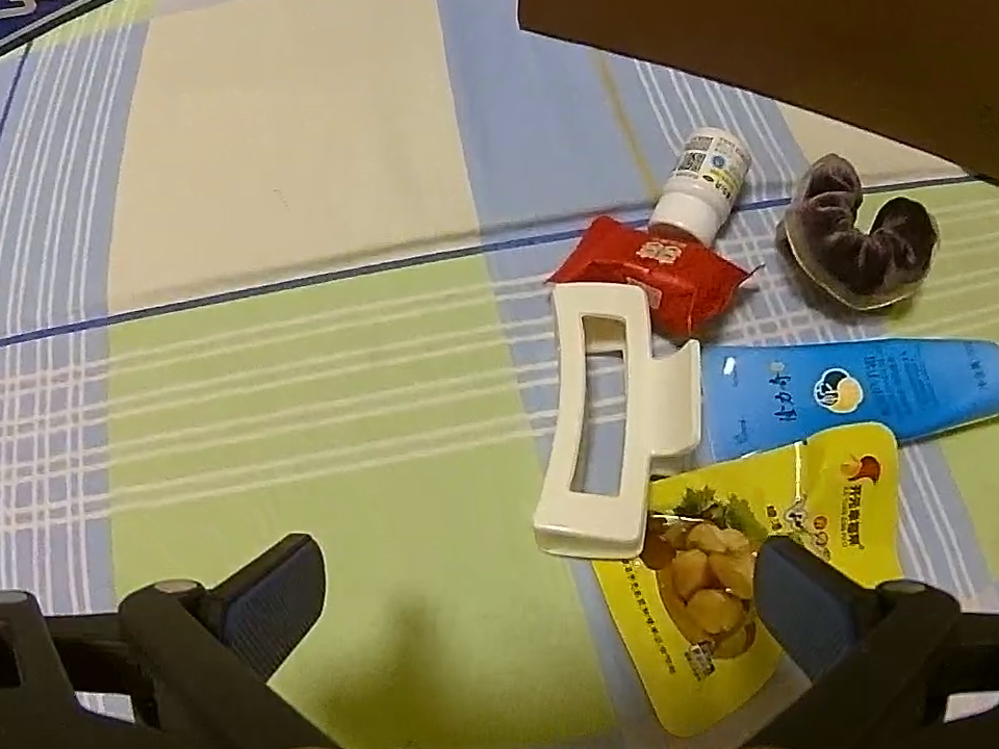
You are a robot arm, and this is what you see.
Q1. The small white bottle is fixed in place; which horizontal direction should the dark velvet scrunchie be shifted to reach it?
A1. Left

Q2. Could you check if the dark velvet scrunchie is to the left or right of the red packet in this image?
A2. Right

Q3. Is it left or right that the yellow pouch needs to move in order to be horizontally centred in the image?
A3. Left

